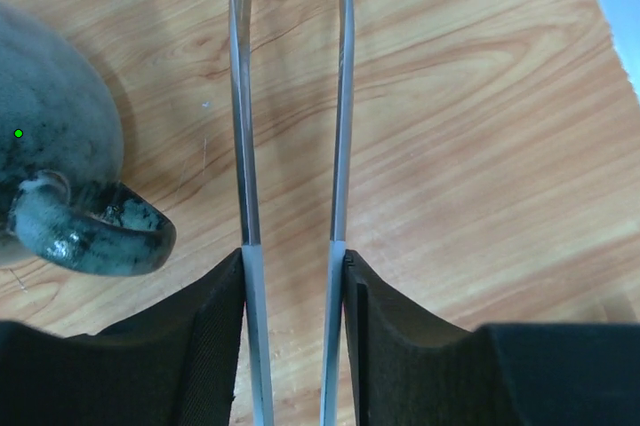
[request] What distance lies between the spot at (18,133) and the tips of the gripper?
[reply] 9.6 centimetres, roughly.
